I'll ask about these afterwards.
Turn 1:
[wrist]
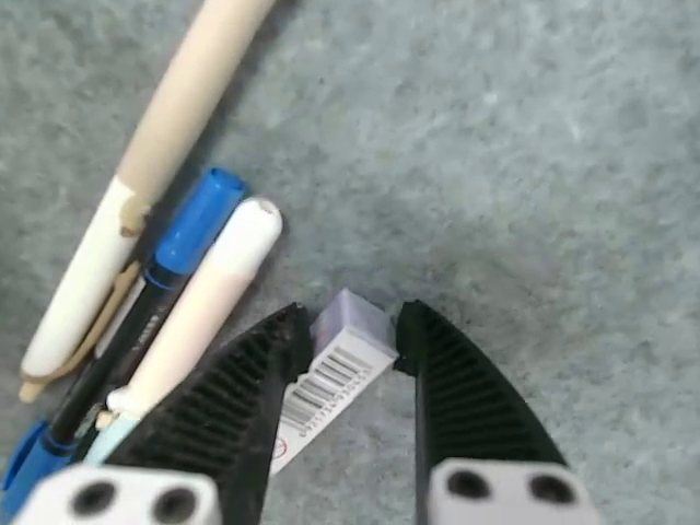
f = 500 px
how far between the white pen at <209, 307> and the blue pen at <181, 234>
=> 0.7 inches
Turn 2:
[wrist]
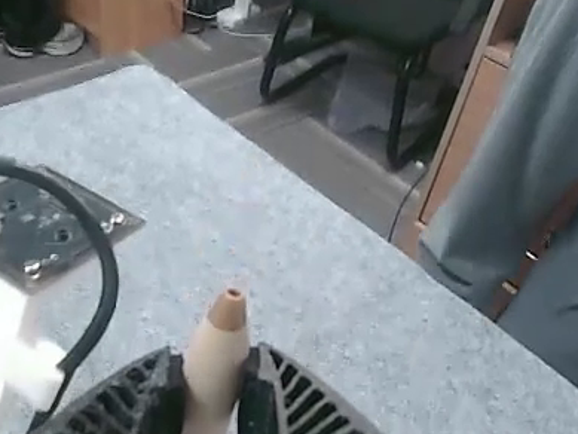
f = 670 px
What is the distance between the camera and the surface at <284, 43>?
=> 79.5 inches
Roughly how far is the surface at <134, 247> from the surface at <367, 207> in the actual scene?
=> 46.9 inches
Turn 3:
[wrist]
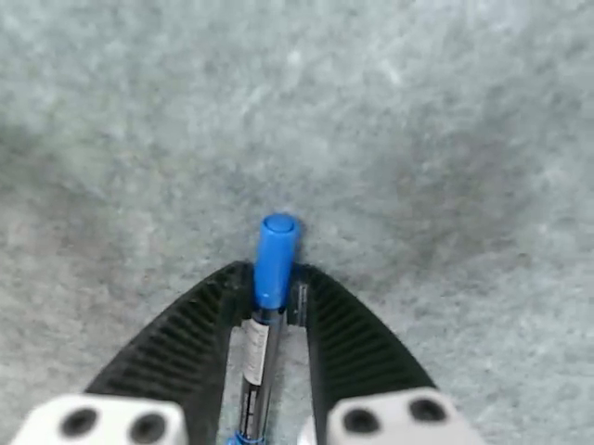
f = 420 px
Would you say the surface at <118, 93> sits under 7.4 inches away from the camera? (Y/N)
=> Y
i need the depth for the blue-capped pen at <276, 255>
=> 4.6 inches
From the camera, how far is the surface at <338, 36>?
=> 3.5 inches
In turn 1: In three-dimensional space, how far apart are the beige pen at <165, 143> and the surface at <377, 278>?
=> 2.3 inches
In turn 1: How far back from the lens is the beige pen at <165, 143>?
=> 4.1 inches
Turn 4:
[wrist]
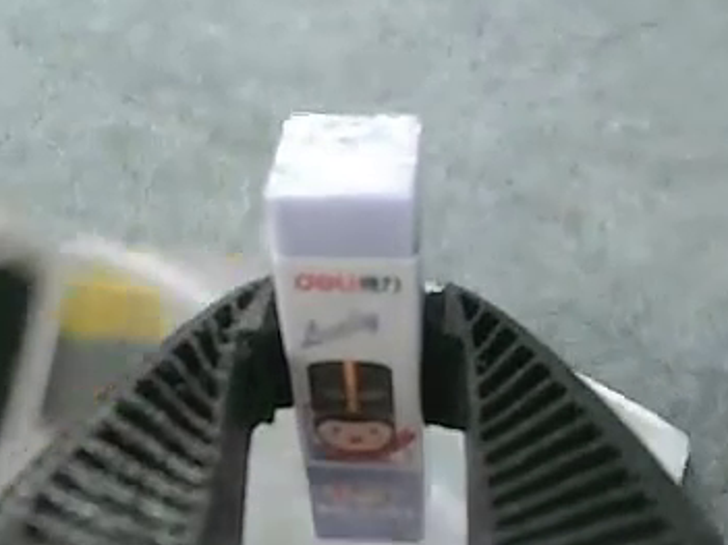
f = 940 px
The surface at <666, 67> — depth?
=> 15.0 inches
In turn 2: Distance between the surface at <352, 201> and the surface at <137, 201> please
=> 45.3 inches
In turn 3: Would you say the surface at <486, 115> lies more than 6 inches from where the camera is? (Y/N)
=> N
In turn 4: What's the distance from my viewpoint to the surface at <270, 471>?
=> 14.1 inches
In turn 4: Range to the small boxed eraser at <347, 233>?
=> 4.6 inches
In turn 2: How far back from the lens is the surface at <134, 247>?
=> 20.6 inches
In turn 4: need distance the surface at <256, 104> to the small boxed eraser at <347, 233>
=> 13.4 inches
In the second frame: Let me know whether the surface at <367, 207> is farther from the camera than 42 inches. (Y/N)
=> Y
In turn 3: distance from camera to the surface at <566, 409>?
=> 6.2 inches
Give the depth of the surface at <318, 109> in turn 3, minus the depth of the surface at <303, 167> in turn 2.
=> -65.0 inches
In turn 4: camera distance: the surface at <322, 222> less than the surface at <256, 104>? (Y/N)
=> Y
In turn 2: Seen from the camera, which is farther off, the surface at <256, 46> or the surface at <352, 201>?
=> the surface at <256, 46>
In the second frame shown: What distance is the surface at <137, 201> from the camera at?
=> 22.1 inches
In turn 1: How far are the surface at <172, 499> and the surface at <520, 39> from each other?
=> 4.0 inches
